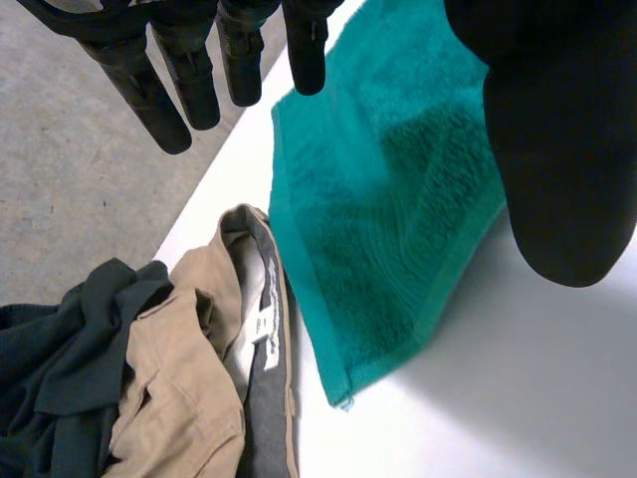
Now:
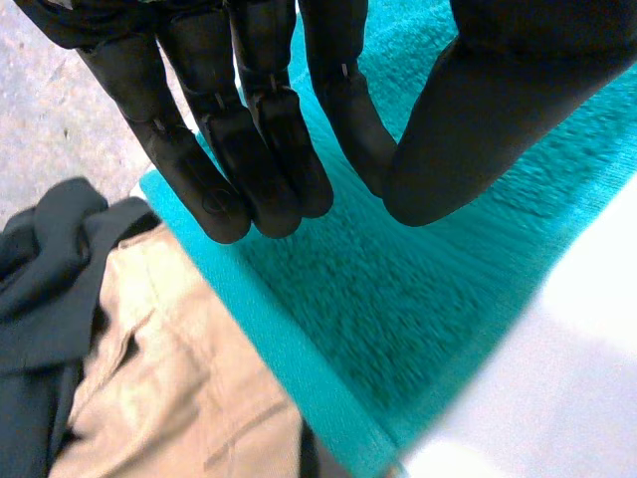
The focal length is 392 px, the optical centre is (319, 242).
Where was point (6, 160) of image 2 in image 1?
[60, 232]
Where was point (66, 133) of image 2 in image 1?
[105, 204]
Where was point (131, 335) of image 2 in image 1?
[145, 387]
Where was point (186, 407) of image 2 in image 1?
[182, 438]
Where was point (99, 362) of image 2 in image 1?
[127, 405]
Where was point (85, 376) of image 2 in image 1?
[119, 415]
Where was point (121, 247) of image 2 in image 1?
[139, 319]
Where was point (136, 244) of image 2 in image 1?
[149, 316]
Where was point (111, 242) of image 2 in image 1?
[134, 314]
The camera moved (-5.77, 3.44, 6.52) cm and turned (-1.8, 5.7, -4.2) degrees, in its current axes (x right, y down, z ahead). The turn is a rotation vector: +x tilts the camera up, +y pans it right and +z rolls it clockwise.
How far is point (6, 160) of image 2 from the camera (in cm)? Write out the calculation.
In image 1: (60, 232)
Lens distortion: small
Corrected for the turn = (60, 232) rotated by (1.8, -5.7, 4.2) degrees = (1, 196)
Disparity in y = 196 - 160 = 36 px
Pixels from centre = 196 - 242 = -46 px
Depth = (focal length · move down - pixels from centre · move ahead) / disparity = (392 · 3.44 - (-46) · 6.52) / 36 = (1348.48 - (-299.92)) / 36 = 1648.4 / 36 = 45.8 cm
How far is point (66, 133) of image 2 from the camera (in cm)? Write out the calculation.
In image 1: (105, 204)
Lens distortion: small
Corrected for the turn = (105, 204) rotated by (1.8, -5.7, 4.2) degrees = (54, 171)
Disparity in y = 171 - 133 = 38 px
Pixels from centre = 171 - 242 = -71 px
Depth = (focal length · move down - pixels from centre · move ahead) / disparity = (392 · 3.44 - (-71) · 6.52) / 38 = (1348.48 - (-462.92)) / 38 = 1811.4 / 38 = 47.7 cm
